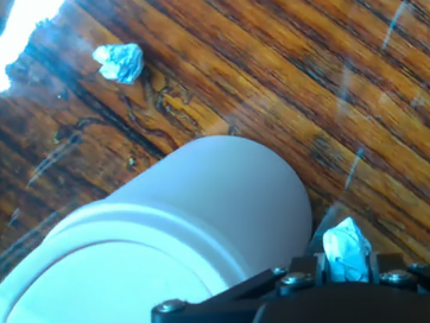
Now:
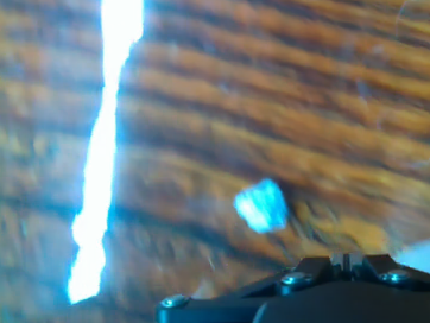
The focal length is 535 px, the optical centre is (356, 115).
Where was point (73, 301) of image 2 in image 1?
out of view
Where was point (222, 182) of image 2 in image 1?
[92, 27]
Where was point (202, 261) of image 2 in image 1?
[51, 91]
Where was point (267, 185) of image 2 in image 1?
[132, 47]
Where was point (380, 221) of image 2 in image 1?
[227, 116]
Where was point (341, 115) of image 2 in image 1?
[223, 7]
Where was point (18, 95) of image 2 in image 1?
out of view
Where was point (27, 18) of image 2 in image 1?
out of view
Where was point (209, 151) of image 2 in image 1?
out of view
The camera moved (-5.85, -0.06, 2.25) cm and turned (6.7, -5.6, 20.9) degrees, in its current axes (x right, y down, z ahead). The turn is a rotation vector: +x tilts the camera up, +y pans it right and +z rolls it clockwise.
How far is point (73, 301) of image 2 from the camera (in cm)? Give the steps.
Match in image 1: out of view, so can't triangulate
Depth by eye: about 43.4 cm
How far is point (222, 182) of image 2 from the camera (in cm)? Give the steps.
Match in image 1: (92, 27)
Lens distortion: small
Without the rotation = (92, 27) rotated by (-6.7, 5.6, -20.9) degrees = (152, 177)
Parallax in x = 152 - 222 = -70 px
Pixels from centre = 152 - 356 = -204 px
Depth = (focal length * move right - pixels from centre * move ahead) / parallax = (535 * (-5.85) - (-204) * 2.25) / (-70) = (-3129.75 - (-459)) / (-70) = -2670.75 / (-70) = 38.2 cm
